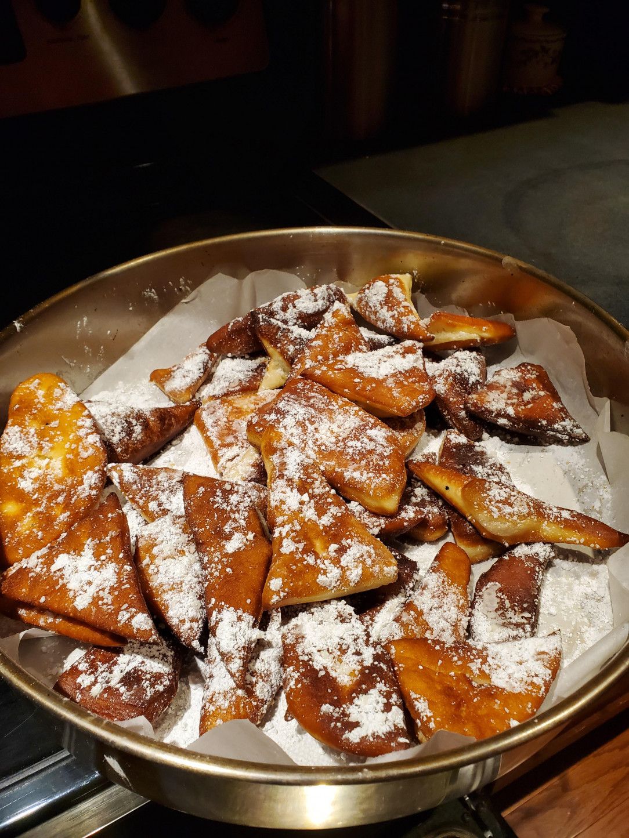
The actual length of the triangular fried pastry at (229,563) is close to 9 centimeters.
